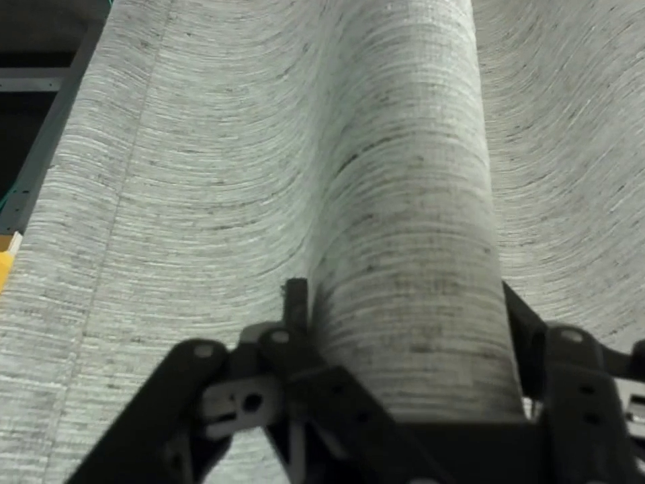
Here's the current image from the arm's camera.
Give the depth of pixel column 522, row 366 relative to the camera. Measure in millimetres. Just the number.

135

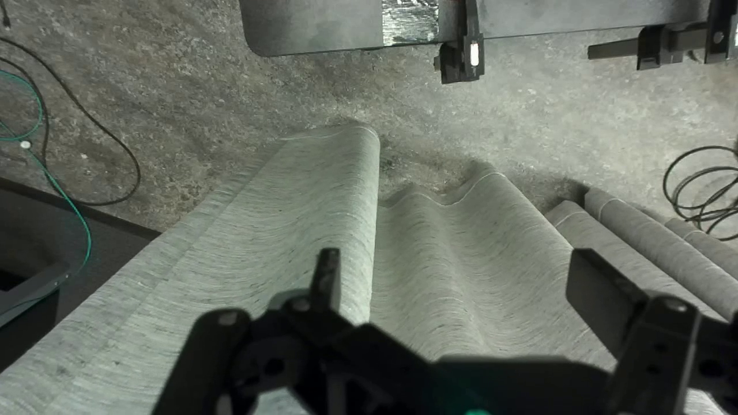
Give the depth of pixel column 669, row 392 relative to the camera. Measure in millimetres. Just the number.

76

